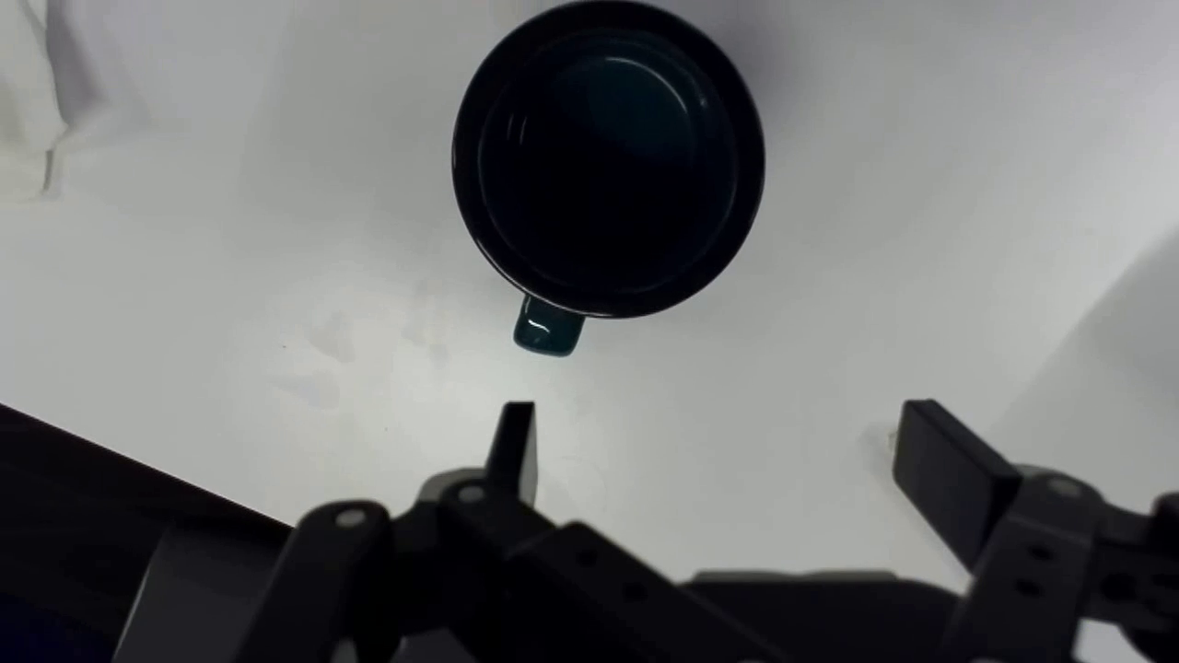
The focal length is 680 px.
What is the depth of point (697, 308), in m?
0.336
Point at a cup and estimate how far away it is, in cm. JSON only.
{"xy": [608, 157], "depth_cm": 25.1}
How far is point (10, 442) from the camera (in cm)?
124.7
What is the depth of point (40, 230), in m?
0.327
